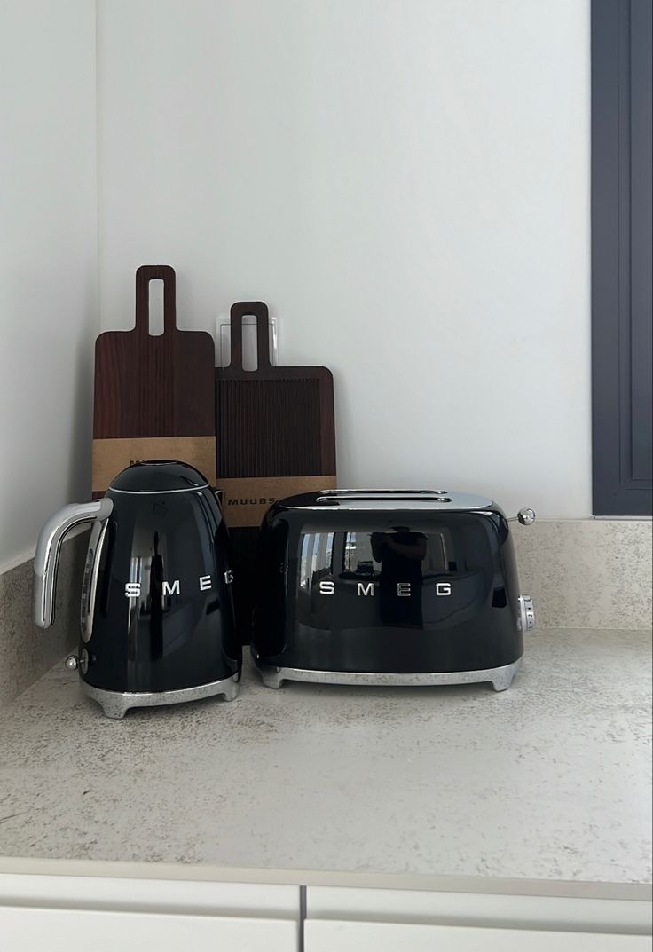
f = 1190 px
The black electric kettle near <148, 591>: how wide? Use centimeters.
Maybe 24.3 cm.
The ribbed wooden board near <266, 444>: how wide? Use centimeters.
Maybe 14.5 cm.
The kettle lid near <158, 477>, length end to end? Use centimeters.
About 9.6 cm.
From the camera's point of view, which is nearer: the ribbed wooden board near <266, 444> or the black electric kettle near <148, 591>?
The nearer one is the black electric kettle.
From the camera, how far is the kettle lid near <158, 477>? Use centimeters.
121.7 cm.
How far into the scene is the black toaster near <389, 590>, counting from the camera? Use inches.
The camera is 48.8 in from the black toaster near <389, 590>.
